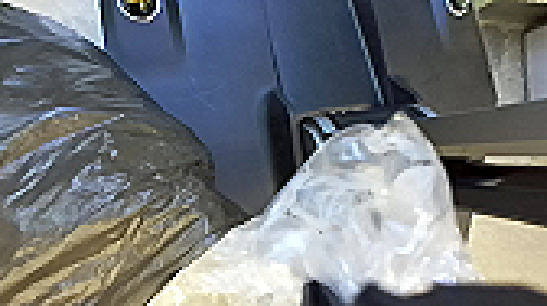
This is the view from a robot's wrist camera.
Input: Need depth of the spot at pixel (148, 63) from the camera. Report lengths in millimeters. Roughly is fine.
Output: 401 mm.
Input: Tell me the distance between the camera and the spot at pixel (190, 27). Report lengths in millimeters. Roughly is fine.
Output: 424 mm.
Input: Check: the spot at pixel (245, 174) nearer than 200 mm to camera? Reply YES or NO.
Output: NO.
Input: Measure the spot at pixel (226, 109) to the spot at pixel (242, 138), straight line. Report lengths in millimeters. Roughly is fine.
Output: 48 mm.
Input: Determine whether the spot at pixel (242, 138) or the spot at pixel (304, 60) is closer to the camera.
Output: The spot at pixel (242, 138).
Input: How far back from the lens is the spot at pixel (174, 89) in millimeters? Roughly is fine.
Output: 405 mm.
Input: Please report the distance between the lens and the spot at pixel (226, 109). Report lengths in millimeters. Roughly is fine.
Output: 416 mm.
